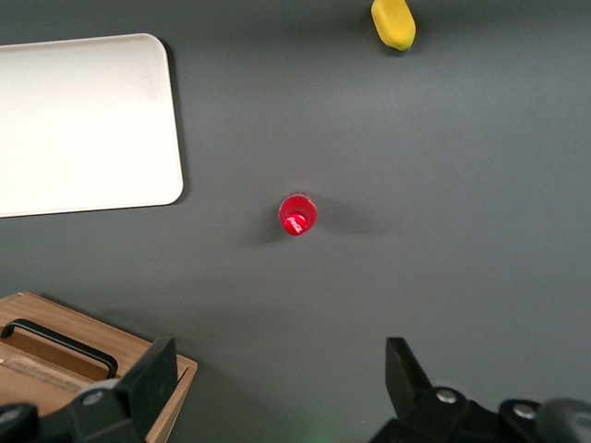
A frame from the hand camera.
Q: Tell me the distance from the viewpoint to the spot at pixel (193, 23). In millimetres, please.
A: 564
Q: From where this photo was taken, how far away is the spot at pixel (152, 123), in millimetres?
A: 588
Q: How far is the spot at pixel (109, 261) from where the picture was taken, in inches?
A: 24.5
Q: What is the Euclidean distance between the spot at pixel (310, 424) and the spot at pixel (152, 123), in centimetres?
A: 61.5
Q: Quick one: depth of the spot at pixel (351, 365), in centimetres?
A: 65.3
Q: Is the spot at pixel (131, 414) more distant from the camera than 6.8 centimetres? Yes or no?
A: yes
